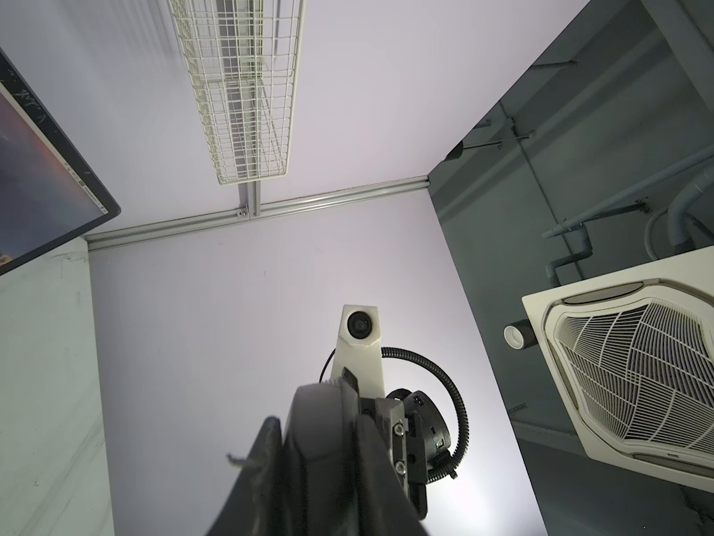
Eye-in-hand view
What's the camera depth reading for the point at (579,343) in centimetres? 181.4 cm
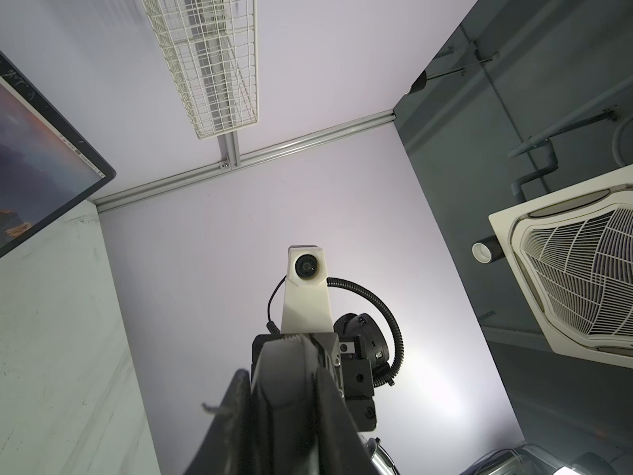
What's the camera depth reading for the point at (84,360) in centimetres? 43.5 cm
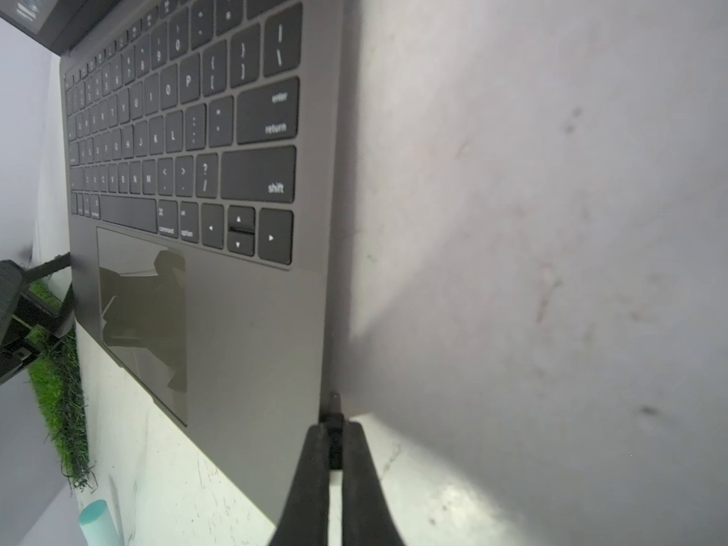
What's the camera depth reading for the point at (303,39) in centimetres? 8.4 cm
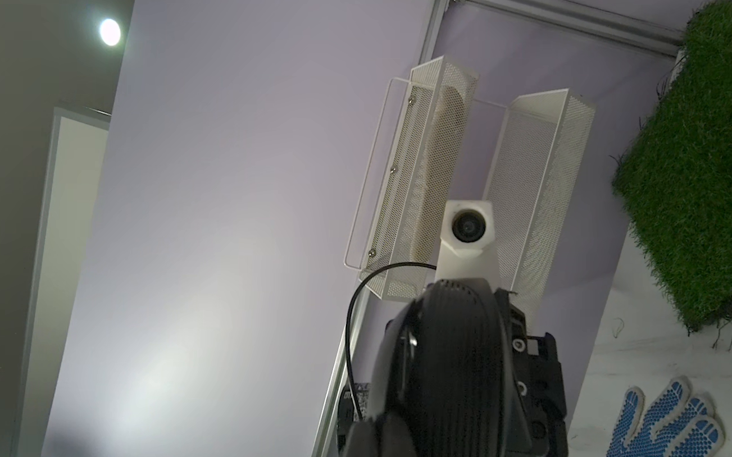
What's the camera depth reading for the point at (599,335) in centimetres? 60.5 cm
